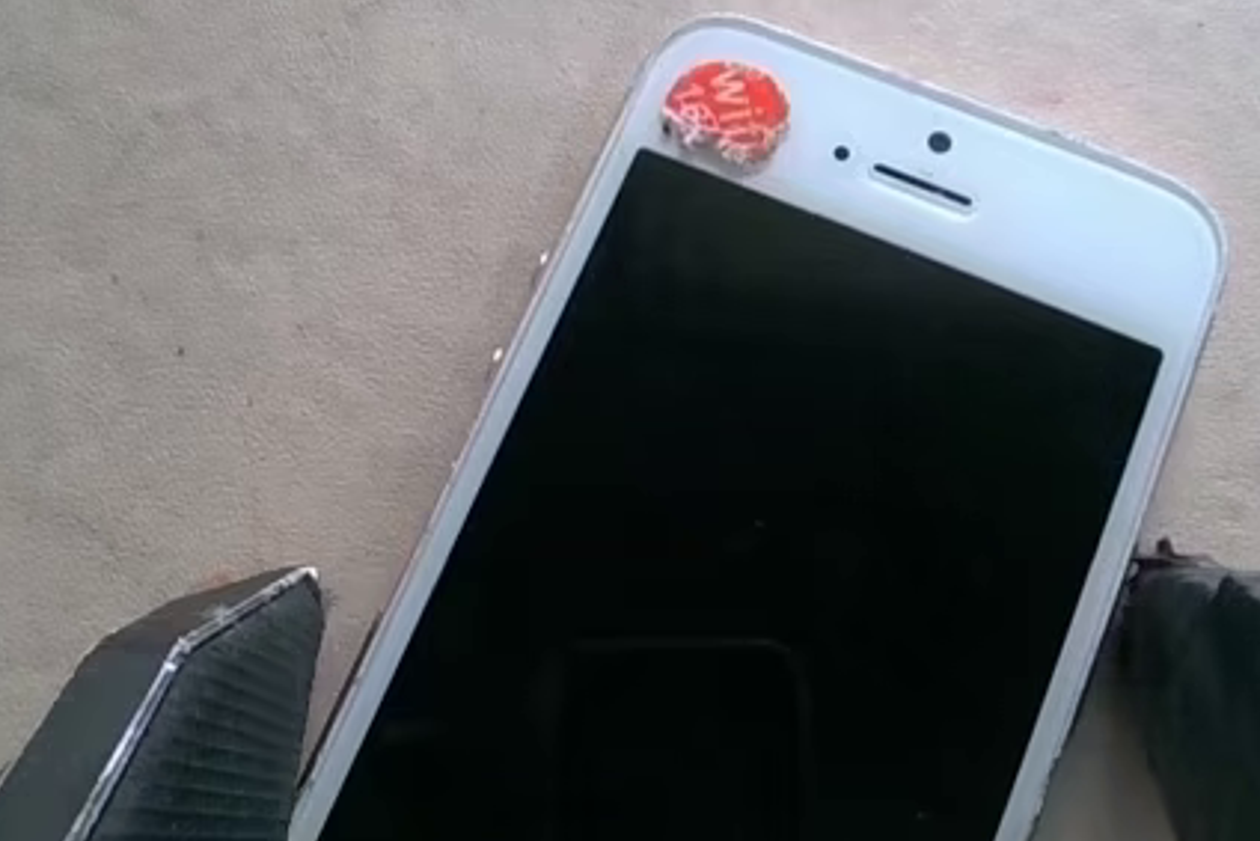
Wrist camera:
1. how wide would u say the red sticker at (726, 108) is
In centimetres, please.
1.2 cm wide.
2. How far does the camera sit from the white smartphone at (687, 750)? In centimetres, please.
Depth: 9.8 cm.
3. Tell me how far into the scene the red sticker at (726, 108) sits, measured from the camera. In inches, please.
Its depth is about 4.4 in.
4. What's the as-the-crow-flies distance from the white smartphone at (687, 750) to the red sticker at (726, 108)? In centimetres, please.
Just about 6.0 cm.
